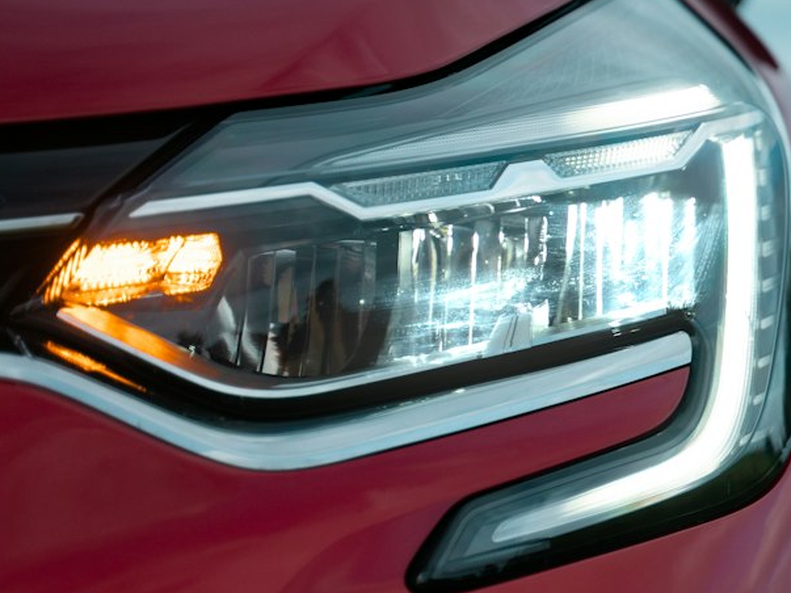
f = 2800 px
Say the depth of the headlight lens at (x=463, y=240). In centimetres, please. about 176.0 cm
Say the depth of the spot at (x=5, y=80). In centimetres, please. about 171.7 cm
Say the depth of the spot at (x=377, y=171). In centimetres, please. about 175.8 cm
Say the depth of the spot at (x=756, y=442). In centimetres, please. about 173.9 cm
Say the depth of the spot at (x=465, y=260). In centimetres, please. about 175.5 cm
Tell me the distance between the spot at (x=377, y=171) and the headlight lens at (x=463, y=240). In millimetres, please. about 70 mm
